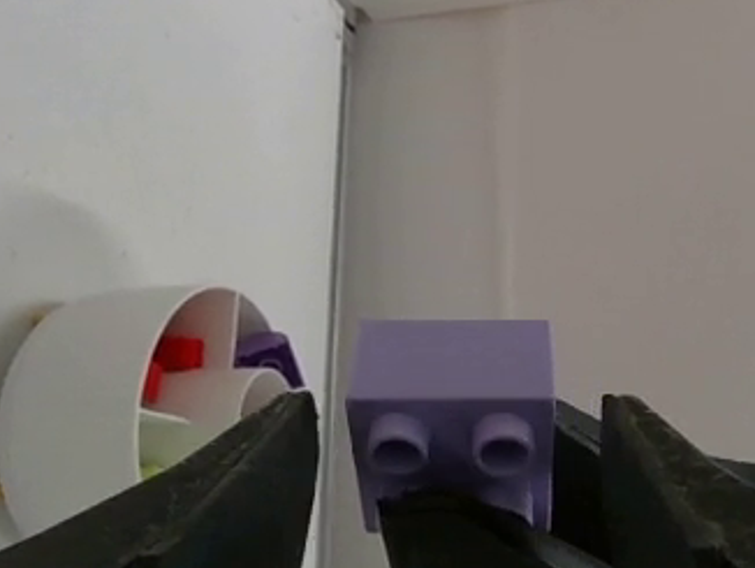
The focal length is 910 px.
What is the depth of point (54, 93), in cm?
48.3
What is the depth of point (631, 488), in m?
0.12
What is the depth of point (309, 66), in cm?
79.3
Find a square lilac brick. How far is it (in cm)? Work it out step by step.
Location: (448, 395)
Edges: (350, 425), (552, 425)
Apparent span = 552 - 350 = 202 px
Physical span ≈ 2.9 cm
Depth = focal length × physical span / apparent span = 910 × 2.9 / 202 = 13.1 cm
